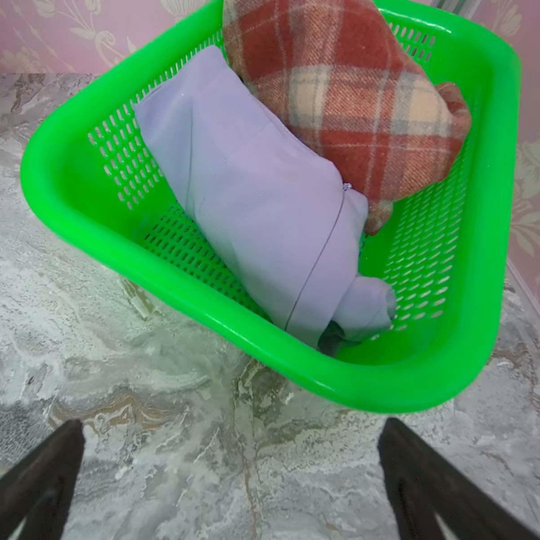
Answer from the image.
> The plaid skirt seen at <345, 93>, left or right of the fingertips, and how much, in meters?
It comes to 0.090 m to the right.
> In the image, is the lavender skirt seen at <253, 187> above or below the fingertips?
In the image, the lavender skirt seen at <253, 187> is above the fingertips.
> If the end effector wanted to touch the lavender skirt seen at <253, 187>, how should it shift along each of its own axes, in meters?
Move the gripper 0.016 m to the right, 0.043 m up and 0.129 m forward.
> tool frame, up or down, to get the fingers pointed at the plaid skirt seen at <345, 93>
In the gripper frame, pointing straight at the plaid skirt seen at <345, 93> requires the gripper to move up.
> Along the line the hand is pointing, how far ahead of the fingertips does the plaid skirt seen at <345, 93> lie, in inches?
About 8.0 in, forward only.
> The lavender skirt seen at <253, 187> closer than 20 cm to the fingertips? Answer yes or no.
Yes.
